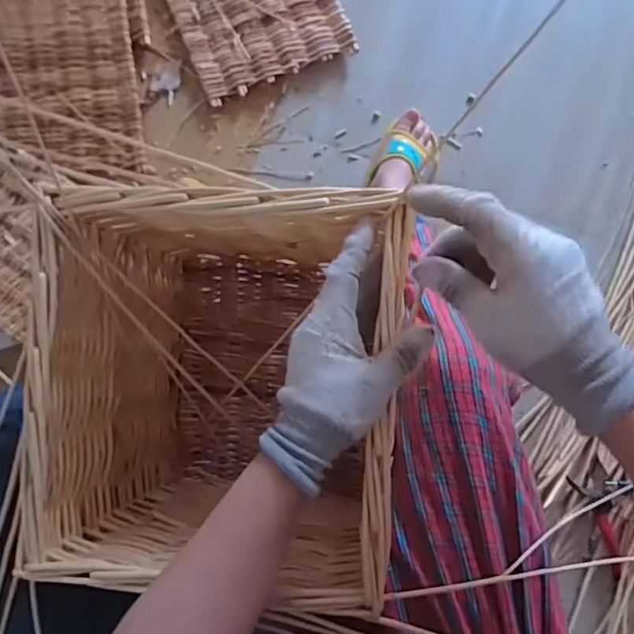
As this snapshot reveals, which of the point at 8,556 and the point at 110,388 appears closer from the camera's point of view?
the point at 8,556

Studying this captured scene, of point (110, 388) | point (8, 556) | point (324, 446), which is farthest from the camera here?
point (110, 388)

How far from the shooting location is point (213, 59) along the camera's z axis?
92.3cm

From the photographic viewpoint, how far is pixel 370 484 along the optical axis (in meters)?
0.383

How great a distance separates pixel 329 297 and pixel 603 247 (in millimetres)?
683

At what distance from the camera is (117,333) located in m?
0.527

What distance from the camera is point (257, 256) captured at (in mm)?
661

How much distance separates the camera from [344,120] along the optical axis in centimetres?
92.1

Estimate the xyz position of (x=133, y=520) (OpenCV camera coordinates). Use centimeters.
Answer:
(-18.5, 20.7, 52.7)

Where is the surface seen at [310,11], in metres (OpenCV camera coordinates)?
(-0.012, -0.494, 0.936)

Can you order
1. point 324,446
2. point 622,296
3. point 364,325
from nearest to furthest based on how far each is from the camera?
point 324,446
point 364,325
point 622,296

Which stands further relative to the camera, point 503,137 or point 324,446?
point 503,137

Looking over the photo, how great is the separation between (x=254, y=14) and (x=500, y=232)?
31.13 inches

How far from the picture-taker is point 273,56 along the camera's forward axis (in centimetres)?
92.2

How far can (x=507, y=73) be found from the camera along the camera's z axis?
928mm

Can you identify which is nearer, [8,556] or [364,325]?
[364,325]

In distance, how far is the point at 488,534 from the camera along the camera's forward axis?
0.424m

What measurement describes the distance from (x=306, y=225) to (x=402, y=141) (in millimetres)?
488

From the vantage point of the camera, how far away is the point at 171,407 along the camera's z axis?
646 mm

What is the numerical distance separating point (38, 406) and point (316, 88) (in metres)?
0.706

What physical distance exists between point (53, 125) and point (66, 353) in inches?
24.22

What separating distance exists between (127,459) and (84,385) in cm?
11.7

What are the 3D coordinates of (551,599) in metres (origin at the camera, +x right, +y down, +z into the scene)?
(0.187, 0.229, 0.419)
